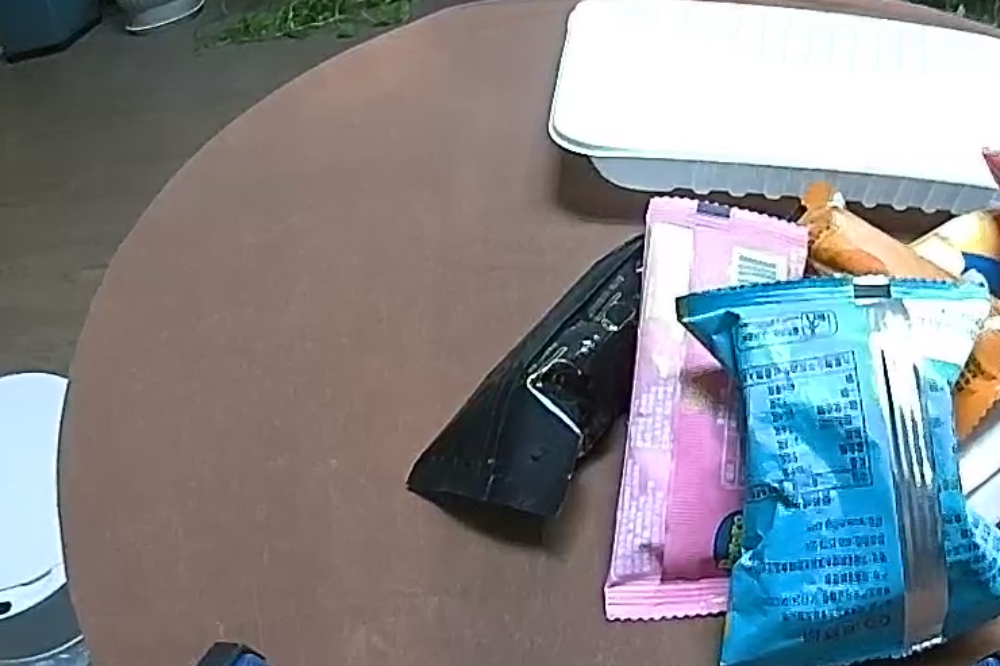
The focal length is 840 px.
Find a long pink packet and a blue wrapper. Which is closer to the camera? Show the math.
Long pink packet: at (677, 518), depth ≈ 22.5 cm
Blue wrapper: at (864, 554), depth ≈ 19.4 cm
Compare the depths: 19.4 < 22.5
Closer to the camera: blue wrapper
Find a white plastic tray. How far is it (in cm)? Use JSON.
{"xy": [677, 91], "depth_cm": 47.7}
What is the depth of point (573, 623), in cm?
22.4
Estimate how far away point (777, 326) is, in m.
0.21
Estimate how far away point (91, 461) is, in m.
0.25
